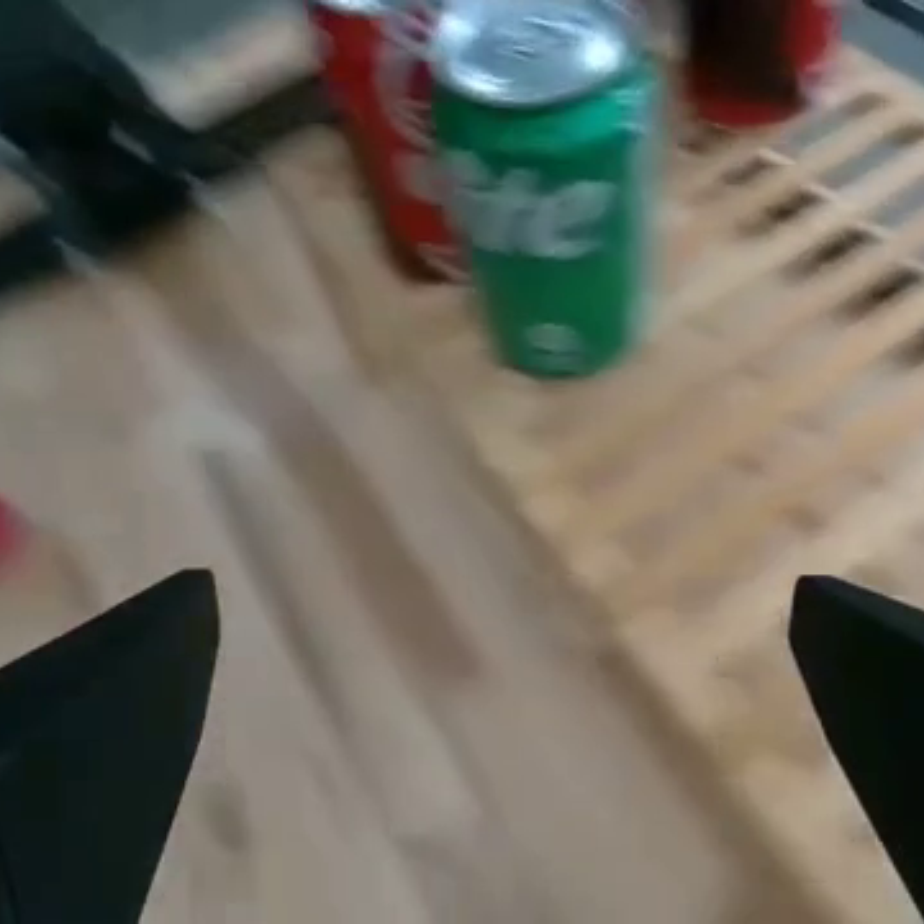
Report the distance the green can lies ahead of the fingertips along the gripper's heading. [cm] Answer in JSON.
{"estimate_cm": 14.4}

